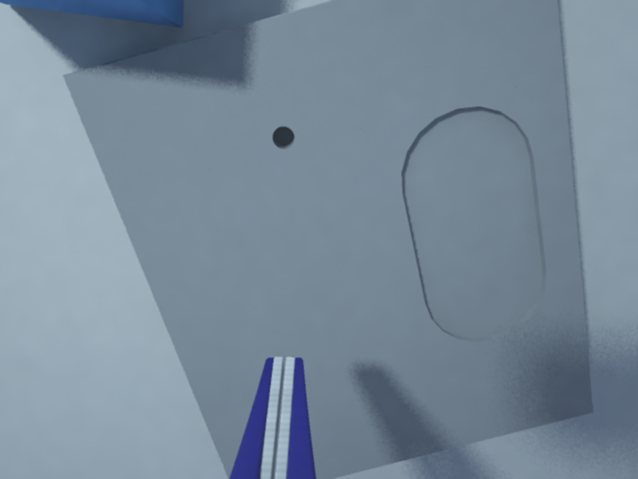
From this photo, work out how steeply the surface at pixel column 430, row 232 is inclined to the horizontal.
0 deg
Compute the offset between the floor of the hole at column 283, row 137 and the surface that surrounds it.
1.0 cm
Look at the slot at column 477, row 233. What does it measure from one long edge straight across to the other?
4.7 cm
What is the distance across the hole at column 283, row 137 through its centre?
0.7 cm
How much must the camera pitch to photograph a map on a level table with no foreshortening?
18 deg
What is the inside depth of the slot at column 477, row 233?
0.3 cm
